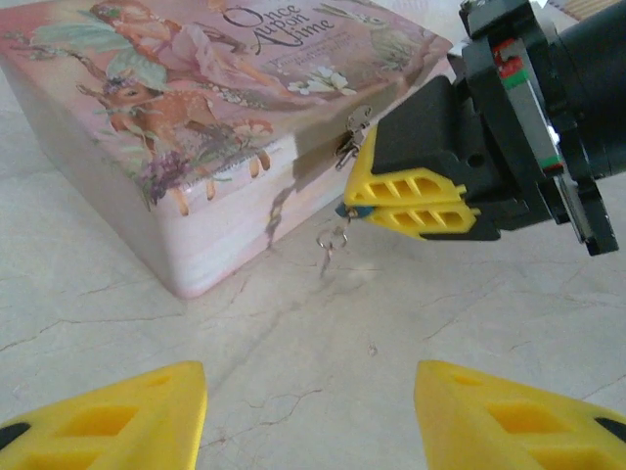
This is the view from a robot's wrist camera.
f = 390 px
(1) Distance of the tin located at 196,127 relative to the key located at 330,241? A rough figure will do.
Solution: Around 114 mm
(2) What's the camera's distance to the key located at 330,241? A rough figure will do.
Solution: Around 253 mm
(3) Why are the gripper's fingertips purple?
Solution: They're yellow, not purple.
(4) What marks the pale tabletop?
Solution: Thin, crack-like veins
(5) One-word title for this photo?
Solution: Unlocking
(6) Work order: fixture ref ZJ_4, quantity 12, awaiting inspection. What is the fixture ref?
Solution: The fixture ref is ZJ_4.
